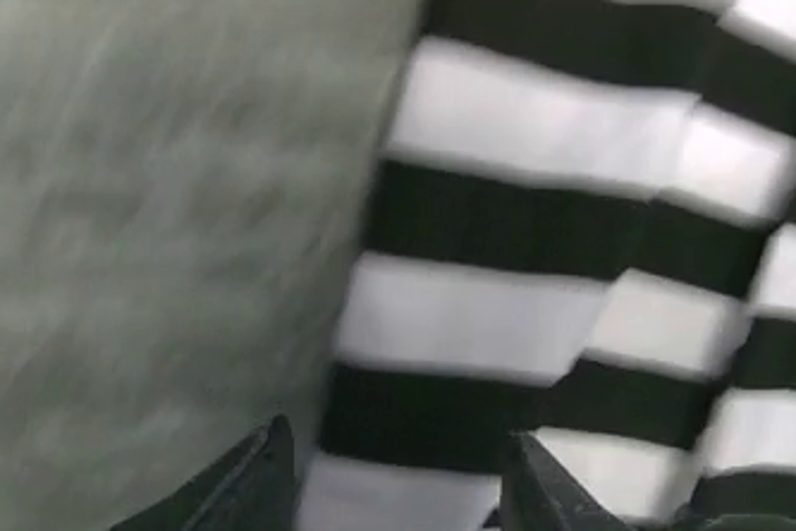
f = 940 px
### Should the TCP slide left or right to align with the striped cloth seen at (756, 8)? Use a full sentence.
The lateral correction needed for the striped cloth is to the right.

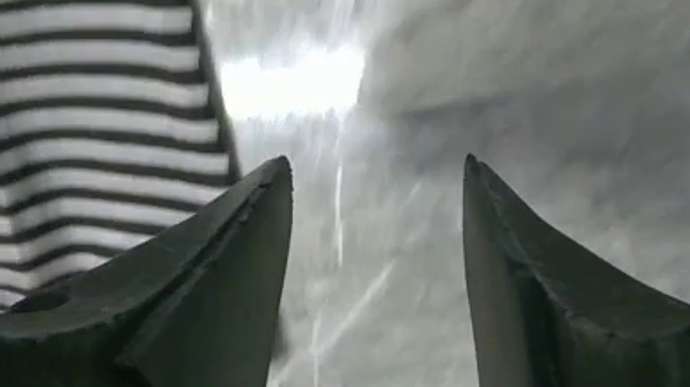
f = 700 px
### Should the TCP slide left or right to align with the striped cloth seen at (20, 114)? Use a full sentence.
The lateral correction needed for the striped cloth is to the left.

